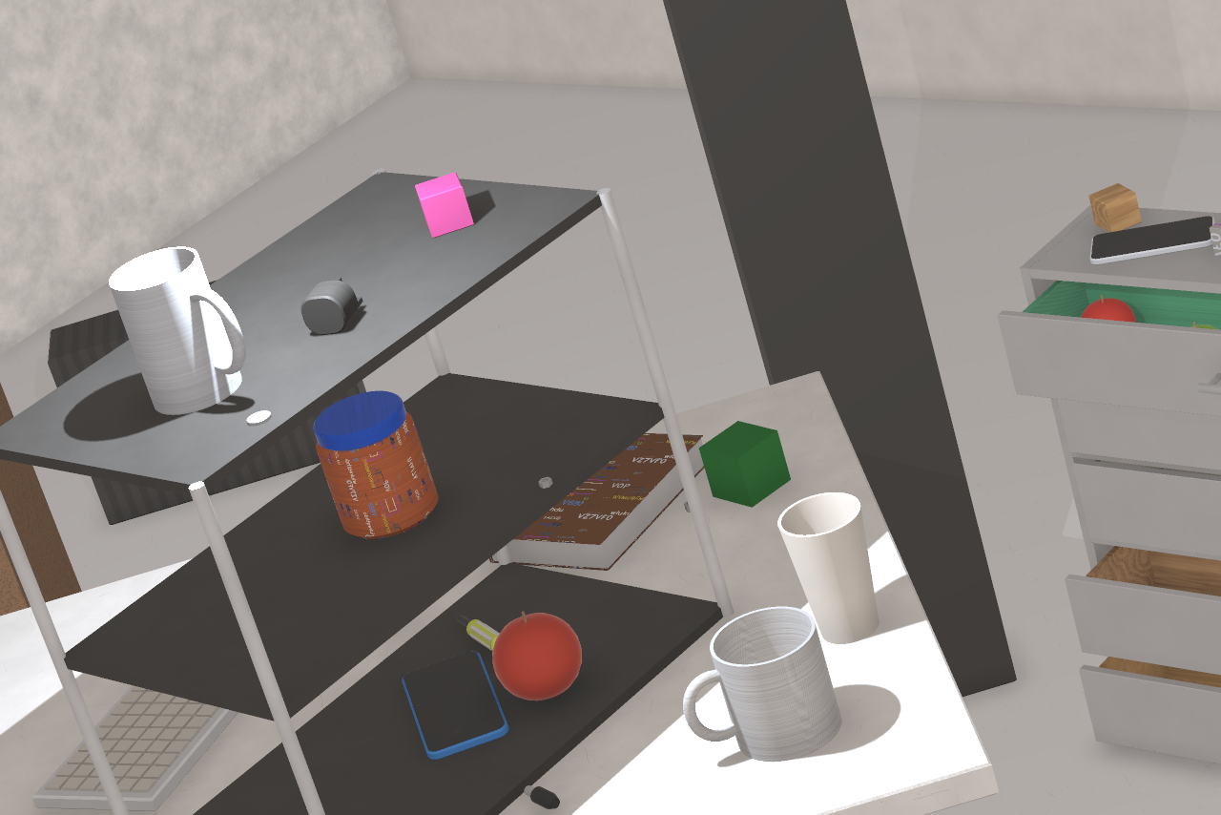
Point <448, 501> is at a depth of 2.79 meters.
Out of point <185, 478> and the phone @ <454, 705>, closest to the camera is point <185, 478>.
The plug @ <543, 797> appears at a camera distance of 2.72 meters.
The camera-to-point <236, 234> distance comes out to 6.73 meters.
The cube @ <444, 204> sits 2.75 meters from the camera.
